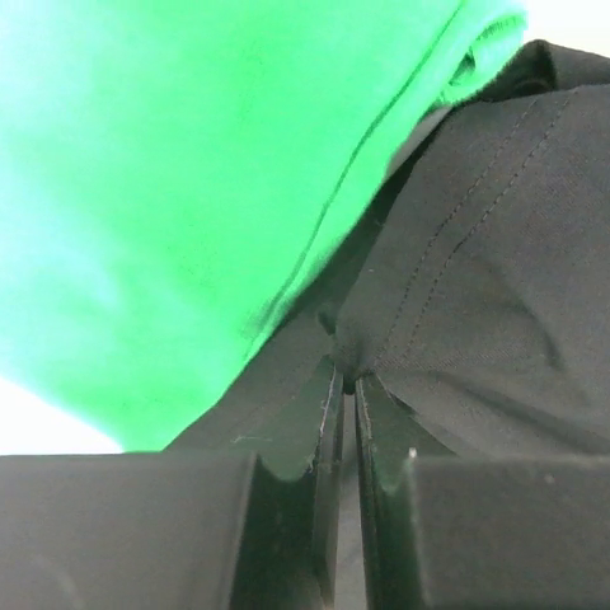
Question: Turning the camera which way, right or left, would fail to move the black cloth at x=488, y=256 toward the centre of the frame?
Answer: Left.

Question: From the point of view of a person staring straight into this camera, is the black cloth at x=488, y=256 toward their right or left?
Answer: Left.

